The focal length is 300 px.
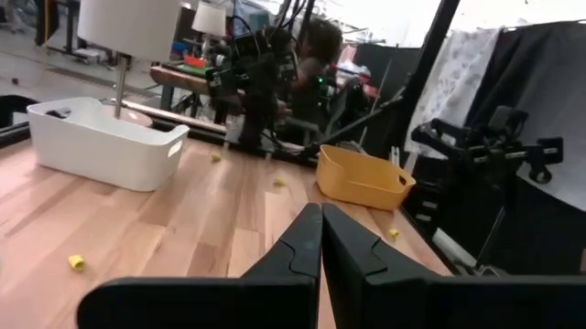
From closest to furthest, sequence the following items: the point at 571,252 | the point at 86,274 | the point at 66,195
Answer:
the point at 86,274 → the point at 66,195 → the point at 571,252

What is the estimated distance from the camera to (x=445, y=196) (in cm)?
84.4

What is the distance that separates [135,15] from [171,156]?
10.28 inches

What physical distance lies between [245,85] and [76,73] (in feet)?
15.828

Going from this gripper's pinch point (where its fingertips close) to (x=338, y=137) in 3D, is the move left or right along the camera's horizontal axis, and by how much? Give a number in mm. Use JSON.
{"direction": "right", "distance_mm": 102}

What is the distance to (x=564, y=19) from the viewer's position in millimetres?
1818

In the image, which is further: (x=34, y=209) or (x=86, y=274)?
(x=34, y=209)

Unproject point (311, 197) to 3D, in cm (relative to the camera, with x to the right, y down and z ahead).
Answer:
(3.4, 6.3, 60.6)

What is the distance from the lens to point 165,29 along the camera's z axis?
1.833 ft

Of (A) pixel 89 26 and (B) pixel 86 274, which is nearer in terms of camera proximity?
(B) pixel 86 274

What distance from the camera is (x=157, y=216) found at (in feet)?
1.334

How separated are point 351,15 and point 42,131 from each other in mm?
5116

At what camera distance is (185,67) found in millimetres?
1892

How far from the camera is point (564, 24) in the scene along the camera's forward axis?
1.816 meters

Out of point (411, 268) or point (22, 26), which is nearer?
point (411, 268)

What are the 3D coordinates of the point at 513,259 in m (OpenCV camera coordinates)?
(1.583, 0.670, 2.127)

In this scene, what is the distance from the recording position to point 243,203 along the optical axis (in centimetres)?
50.7

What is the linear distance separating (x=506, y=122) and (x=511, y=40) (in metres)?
1.842

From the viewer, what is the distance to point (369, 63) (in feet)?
15.054

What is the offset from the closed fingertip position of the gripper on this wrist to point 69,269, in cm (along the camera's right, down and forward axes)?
(-23.2, 8.2, 17.9)

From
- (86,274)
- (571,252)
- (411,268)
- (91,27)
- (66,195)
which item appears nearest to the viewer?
(411,268)

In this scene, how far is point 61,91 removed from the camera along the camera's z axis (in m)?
3.331

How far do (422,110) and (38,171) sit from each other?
2.892 metres

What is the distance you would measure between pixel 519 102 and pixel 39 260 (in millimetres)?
2540

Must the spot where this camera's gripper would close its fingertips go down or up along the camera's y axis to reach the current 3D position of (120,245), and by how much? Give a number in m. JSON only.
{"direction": "down", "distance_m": 0.071}

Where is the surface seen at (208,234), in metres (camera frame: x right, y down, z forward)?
(-0.118, 0.092, 0.403)

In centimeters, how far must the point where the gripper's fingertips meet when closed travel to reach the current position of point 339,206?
50.8
